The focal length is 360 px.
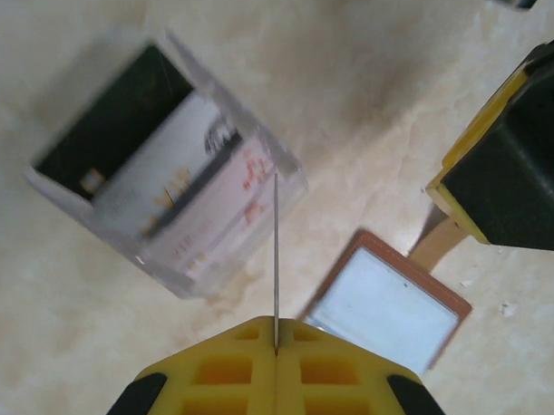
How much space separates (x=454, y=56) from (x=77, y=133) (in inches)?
10.24

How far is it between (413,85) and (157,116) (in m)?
0.185

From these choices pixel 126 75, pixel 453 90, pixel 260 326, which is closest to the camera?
pixel 260 326

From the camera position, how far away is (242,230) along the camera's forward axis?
0.751 ft

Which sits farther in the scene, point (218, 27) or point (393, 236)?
point (393, 236)

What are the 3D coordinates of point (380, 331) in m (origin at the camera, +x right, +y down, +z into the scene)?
(0.073, 0.088, 0.253)

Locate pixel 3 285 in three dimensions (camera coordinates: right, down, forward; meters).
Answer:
(-0.178, 0.051, 0.228)

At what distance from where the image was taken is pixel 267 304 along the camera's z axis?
0.827ft

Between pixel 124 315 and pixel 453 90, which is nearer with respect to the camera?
pixel 124 315

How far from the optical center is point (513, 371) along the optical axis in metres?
0.280

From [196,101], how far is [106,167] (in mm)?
58

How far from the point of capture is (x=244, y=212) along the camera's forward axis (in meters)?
0.222

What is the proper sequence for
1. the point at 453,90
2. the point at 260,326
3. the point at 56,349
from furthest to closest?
the point at 453,90, the point at 56,349, the point at 260,326

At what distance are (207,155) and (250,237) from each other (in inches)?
2.56

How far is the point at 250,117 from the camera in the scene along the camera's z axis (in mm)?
196

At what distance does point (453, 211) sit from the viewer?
15.5 cm

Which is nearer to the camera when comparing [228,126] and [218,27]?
[228,126]

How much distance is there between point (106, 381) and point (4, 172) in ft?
0.504

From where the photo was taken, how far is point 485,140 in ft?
0.411

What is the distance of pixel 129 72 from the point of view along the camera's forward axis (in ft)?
0.568

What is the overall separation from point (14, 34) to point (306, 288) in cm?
25.5

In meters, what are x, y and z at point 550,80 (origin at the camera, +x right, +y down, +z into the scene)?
(0.084, -0.039, 0.109)

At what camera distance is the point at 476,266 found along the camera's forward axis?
273mm
